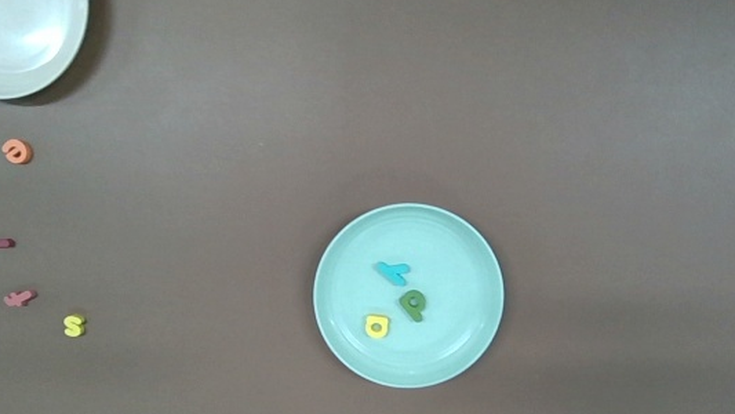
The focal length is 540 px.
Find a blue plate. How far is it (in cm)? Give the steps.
Pixel: (410, 282)
Edge pixels: (342, 229), (474, 361)
Size in pixels = √((474 − 342)² + (361 − 229)²) = 187 px
Actual size ≈ 19.8 cm
Depth = focal length × actual size / size in pixels = 540 × 19.8 / 187 = 57.2 cm
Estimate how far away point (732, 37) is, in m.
0.518
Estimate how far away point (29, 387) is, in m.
0.631
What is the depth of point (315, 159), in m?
0.562
